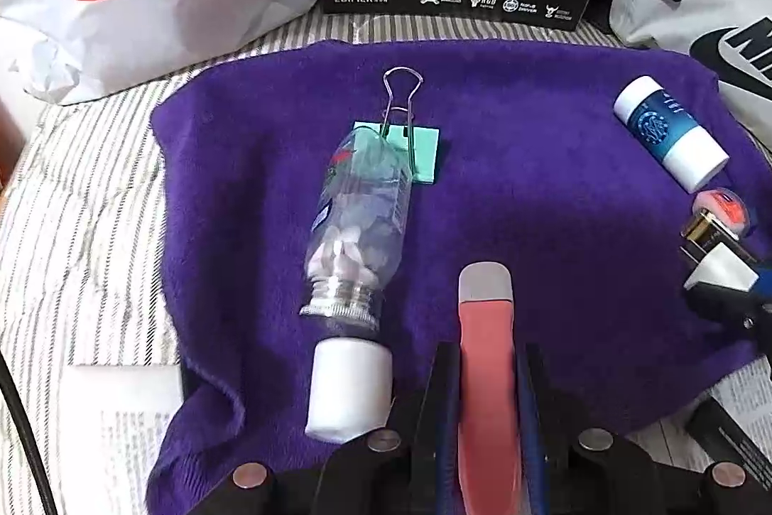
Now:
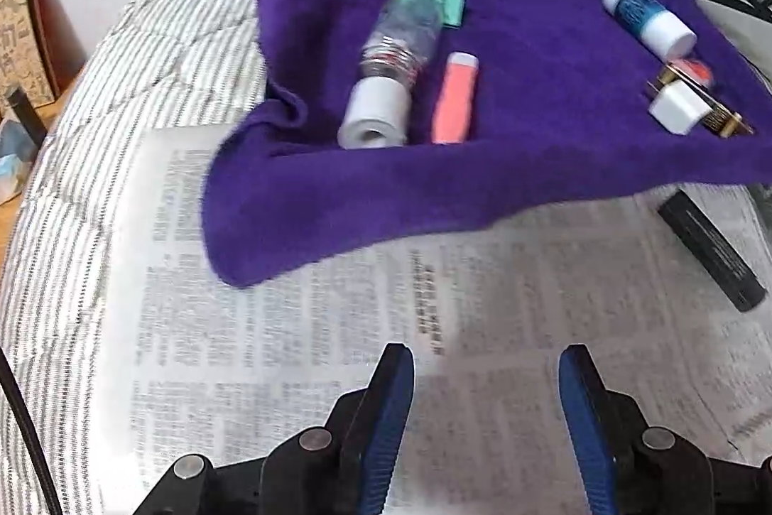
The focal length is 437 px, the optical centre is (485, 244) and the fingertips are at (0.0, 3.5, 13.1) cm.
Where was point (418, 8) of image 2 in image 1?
[378, 169]
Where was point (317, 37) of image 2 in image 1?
[247, 206]
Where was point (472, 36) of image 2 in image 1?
[452, 187]
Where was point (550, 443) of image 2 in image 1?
out of view
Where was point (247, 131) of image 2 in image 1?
[175, 465]
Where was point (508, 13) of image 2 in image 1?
[496, 139]
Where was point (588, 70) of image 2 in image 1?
[601, 228]
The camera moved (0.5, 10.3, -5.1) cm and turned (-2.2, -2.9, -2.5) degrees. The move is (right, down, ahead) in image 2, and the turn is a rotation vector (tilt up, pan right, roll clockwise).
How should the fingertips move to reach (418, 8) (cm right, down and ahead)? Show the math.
Same point in image 1: (378, 169)
Lens distortion: too large to triangulate
Depth by eye ≈ 22.0 cm
Right of the camera ≈ -3.8 cm
Down from the camera ≈ -13.5 cm
From the fingertips = (right, down, depth) - fingertips = (-3.8, -13.5, 22.0) - (0.0, 3.5, 13.1) = (-3.8, -17.0, 8.9) cm
Is that point where the fingertips would close? no
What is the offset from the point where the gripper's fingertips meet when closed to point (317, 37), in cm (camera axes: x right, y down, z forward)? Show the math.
Same point in image 1: (247, 206)
Lens distortion: too large to triangulate
Depth by eye ≈ 23.0 cm
Right of the camera ≈ -10.2 cm
Down from the camera ≈ -12.6 cm
From the fingertips = (right, down, depth) - fingertips = (-10.2, -12.6, 23.0) - (0.0, 3.5, 13.1) = (-10.2, -16.1, 9.9) cm
Is that point where the fingertips would close? no
